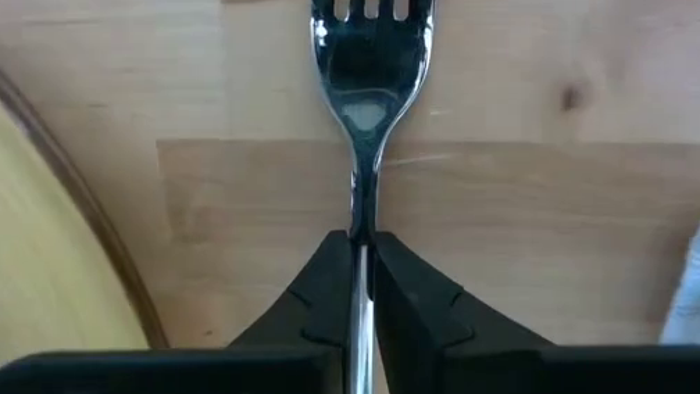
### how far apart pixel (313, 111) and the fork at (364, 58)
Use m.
0.02

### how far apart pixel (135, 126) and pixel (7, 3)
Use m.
0.04

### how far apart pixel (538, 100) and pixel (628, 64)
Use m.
0.02

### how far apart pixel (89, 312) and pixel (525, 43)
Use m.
0.13

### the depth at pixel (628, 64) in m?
0.10

